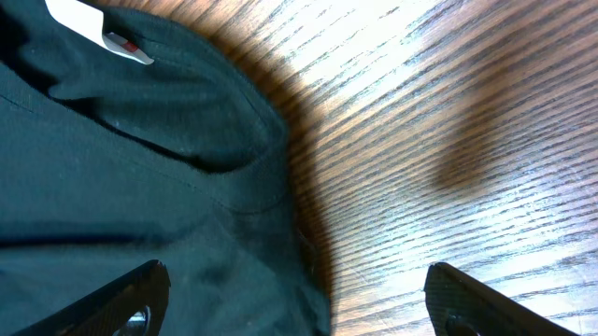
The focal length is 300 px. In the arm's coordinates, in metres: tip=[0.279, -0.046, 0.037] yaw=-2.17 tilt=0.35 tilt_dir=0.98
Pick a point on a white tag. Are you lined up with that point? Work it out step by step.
White tag: at (76, 15)
Going straight down, the gripper lands at: (333, 204)
Offset right in the picture ≈ -0.117 m
Offset up in the picture ≈ 0.076 m
Picture right, in the arm's axes = (cos(yaw), sin(yaw)) = (cos(-2.17), sin(-2.17)) = (-0.564, -0.826)
Picture up, in the arm's axes = (-sin(yaw), cos(yaw)) = (0.826, -0.564)
Move = offset right × picture right + offset up × picture up = -0.117 × (-0.564, -0.826) + 0.076 × (0.826, -0.564) = (0.129, 0.054) m
New position = tip + move = (0.279, -0.046) + (0.129, 0.054) = (0.408, 0.008) m
Length of the move = √(0.129² + 0.054²) = 0.140 m
Lined up (within 0.02 m)? 0.140 ≥ 0.02, so no
